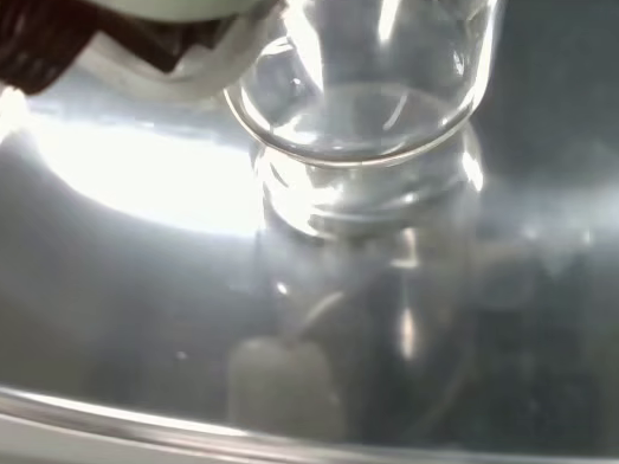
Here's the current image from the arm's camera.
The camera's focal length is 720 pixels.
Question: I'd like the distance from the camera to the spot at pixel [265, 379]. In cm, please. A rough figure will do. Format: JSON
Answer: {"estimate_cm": 15}

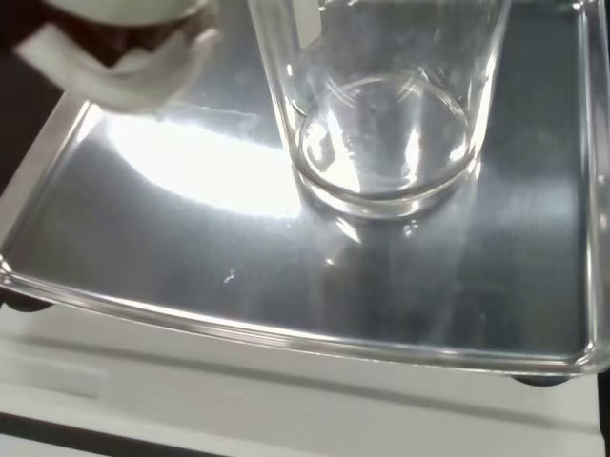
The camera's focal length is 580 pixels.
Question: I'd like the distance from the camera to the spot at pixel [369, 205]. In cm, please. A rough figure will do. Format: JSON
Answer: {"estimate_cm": 18}

